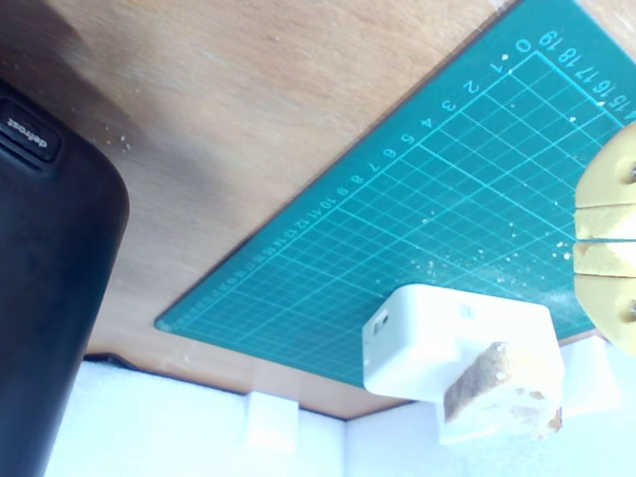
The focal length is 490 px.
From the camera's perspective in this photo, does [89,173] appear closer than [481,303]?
Yes

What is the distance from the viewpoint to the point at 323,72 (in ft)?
0.786

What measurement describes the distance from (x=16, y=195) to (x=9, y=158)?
15 millimetres

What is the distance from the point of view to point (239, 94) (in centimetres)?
25.1

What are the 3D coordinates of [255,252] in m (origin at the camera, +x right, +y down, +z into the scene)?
(-0.047, 0.010, 0.367)

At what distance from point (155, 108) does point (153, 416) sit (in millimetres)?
415

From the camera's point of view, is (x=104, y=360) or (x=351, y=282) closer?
(x=351, y=282)

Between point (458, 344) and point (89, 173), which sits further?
point (458, 344)

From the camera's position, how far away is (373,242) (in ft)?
1.150

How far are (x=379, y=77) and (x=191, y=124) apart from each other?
103 millimetres

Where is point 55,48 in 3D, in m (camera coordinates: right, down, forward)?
(-0.122, -0.088, 0.231)

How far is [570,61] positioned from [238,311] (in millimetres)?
321

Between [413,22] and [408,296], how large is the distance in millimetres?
223

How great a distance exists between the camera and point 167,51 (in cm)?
23.2

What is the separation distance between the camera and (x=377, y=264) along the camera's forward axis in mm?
375

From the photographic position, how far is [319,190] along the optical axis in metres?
0.307

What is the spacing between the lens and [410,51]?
9.07 inches

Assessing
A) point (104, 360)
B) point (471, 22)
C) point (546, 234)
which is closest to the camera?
point (471, 22)

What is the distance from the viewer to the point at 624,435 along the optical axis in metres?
0.430

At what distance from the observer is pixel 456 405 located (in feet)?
1.295

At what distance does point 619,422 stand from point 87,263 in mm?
450

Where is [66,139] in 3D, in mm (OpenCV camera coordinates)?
(-113, -45, 223)

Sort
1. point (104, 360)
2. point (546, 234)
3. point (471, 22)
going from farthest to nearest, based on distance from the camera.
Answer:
point (104, 360), point (546, 234), point (471, 22)
